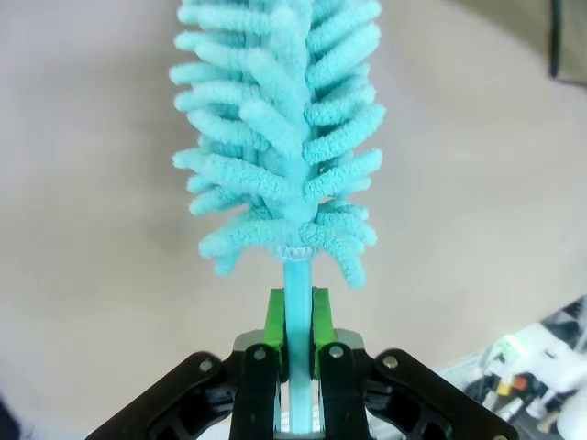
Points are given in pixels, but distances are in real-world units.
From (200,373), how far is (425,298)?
293 mm

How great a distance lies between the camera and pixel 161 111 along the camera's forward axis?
184 mm

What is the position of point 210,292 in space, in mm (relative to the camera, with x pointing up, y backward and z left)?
(-42, -242, 68)

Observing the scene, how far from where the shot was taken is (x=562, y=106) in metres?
0.319

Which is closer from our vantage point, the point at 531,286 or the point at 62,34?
the point at 62,34

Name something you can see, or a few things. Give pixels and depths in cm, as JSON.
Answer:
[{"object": "duster", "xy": [280, 137], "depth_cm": 9.6}]

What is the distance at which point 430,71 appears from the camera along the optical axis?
0.236 metres

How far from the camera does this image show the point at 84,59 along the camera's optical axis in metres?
0.151

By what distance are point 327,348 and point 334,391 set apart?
0.81 inches

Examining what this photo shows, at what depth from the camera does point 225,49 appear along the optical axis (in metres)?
0.094

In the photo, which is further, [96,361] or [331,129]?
[96,361]

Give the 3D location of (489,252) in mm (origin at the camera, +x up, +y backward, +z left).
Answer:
(-19, -352, -226)

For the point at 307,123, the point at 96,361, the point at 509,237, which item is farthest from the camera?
the point at 509,237

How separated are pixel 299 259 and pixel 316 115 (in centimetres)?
5.1

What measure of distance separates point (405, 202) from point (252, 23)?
0.718 feet

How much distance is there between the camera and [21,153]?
155 millimetres

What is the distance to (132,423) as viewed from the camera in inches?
2.87

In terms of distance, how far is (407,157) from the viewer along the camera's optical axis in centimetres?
25.9
